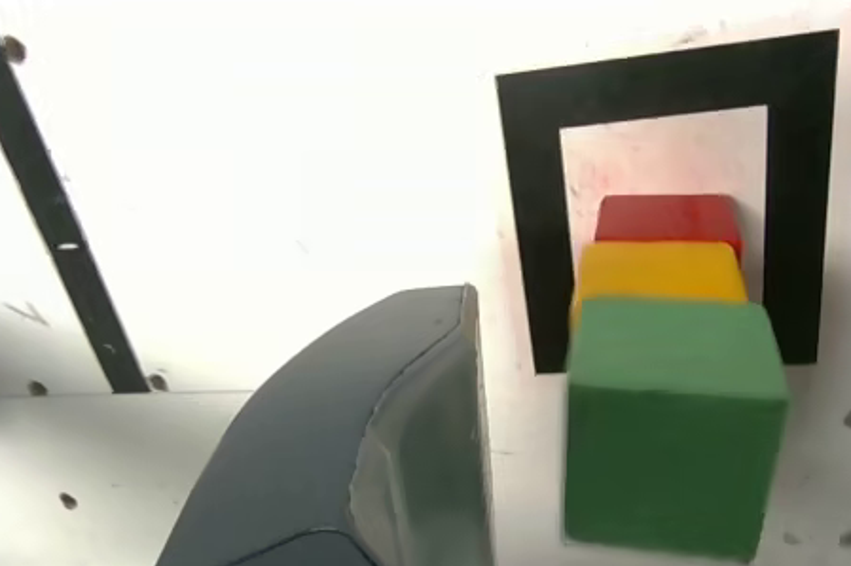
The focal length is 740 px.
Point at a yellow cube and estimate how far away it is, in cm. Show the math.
Position in the image: (696, 271)
Endpoints: (576, 286), (735, 262)
Span in the image = √((735 - 576)² + (286 - 262)²) = 161 px
Physical span ≈ 4.1 cm
Depth = focal length · physical span / span in the image = 740 · 4.1 / 161 = 18.8 cm
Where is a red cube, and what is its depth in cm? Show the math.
Position in the image: (630, 218)
Endpoints: (600, 210), (737, 228)
Span in the image = √((737 - 600)² + (228 - 210)²) = 138 px
Physical span ≈ 4.1 cm
Depth = focal length · physical span / span in the image = 740 · 4.1 / 138 = 22.0 cm
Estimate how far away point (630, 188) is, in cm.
23.5
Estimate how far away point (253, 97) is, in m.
0.247
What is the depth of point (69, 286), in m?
0.302
